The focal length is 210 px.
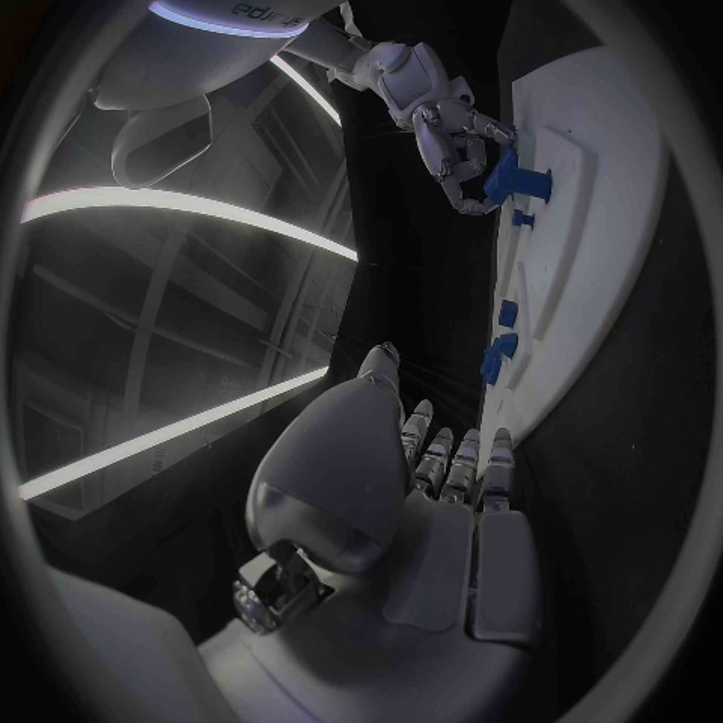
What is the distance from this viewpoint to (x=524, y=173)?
0.283ft

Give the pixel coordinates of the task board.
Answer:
(603, 226)
